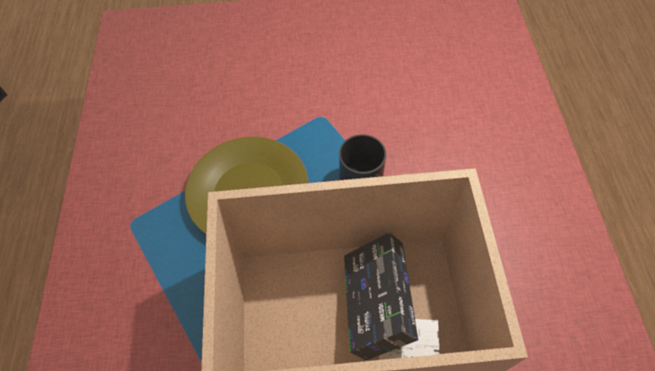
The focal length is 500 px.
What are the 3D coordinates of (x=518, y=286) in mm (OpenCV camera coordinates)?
(325, 173, 849)

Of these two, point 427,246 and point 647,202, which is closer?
point 427,246

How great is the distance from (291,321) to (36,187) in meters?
1.379

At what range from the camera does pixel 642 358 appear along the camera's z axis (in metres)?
0.787

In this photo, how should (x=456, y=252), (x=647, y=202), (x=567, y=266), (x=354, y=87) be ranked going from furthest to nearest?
1. (x=647, y=202)
2. (x=354, y=87)
3. (x=567, y=266)
4. (x=456, y=252)

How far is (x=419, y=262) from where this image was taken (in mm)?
872

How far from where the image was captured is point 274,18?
1.192 metres

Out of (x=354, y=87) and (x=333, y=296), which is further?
(x=354, y=87)

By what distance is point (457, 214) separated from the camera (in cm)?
77.8

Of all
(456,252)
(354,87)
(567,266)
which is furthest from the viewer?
(354,87)

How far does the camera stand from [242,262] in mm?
864

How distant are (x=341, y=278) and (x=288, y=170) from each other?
0.238 meters

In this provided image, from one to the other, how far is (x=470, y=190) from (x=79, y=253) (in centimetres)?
68.8

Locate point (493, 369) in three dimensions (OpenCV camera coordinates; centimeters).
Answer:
(21.1, 23.4, 63.6)

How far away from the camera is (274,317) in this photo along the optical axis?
83.1 cm

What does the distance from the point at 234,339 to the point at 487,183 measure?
0.542 metres

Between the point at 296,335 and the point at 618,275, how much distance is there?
557 millimetres

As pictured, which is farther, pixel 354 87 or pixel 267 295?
pixel 354 87

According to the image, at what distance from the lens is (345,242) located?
86.5cm

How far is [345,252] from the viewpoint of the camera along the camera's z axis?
2.905ft

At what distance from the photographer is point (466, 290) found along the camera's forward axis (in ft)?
2.520

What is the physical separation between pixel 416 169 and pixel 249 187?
32.5cm

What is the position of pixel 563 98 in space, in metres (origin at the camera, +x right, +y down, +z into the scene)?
(0.905, -0.332, 1.913)
